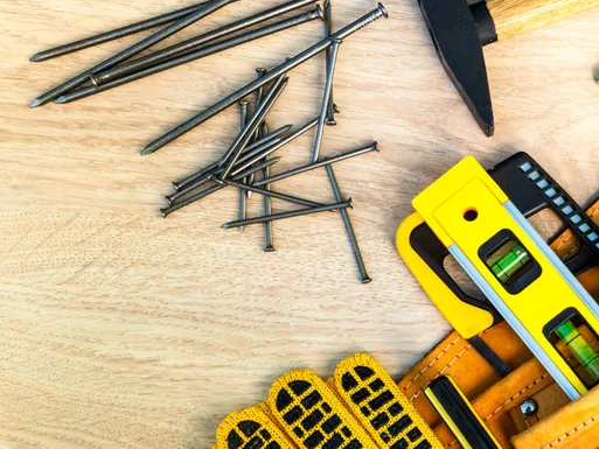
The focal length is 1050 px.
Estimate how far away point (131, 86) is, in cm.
56.7
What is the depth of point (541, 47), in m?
0.579
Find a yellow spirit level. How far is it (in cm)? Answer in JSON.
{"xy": [521, 273], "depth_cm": 53.8}
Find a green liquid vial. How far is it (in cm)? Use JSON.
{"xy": [583, 350], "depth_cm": 53.5}
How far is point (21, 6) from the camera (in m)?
0.565
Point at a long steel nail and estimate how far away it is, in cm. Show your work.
Position in the image: (189, 57)
Opposite edges: (56, 102), (318, 13)
Size in pixels = √((318 − 56)² + (102 − 13)²) = 277 px
Real size ≈ 14.8 cm
Depth = focal length × real size ÷ size in pixels = 1050 × 14.8 ÷ 277 = 56.1 cm
